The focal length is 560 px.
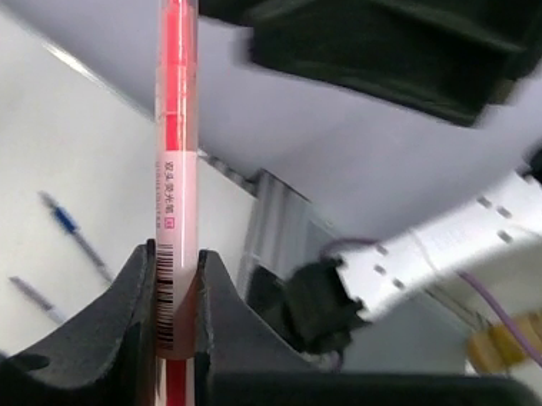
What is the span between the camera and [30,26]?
0.74 m

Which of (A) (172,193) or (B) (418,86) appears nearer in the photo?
(A) (172,193)

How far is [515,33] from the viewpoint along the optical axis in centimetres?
15.9

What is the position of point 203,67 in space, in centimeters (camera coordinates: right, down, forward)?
(-9.3, -18.4, 75.6)

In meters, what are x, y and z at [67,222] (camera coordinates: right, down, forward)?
(-0.210, 0.020, 0.559)

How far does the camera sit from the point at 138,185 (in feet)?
2.18

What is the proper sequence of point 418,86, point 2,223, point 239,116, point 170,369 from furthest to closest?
point 239,116, point 2,223, point 418,86, point 170,369

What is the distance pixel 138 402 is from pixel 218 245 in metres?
0.61

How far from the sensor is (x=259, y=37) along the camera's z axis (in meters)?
0.13

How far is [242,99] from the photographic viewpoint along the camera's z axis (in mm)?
783

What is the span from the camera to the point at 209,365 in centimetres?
7.6

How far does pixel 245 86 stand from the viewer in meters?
0.77

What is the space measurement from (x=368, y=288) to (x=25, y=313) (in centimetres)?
31.9

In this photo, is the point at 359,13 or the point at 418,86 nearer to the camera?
the point at 359,13

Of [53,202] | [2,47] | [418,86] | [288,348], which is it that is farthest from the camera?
[2,47]

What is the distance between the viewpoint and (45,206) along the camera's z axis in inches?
21.86

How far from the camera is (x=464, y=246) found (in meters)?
0.53

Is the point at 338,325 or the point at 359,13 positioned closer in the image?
the point at 359,13

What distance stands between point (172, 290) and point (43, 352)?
50mm

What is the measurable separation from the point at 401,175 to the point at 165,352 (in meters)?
0.75

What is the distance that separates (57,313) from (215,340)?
46.0cm

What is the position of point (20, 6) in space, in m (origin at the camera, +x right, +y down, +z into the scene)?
(-0.340, -0.268, 0.720)
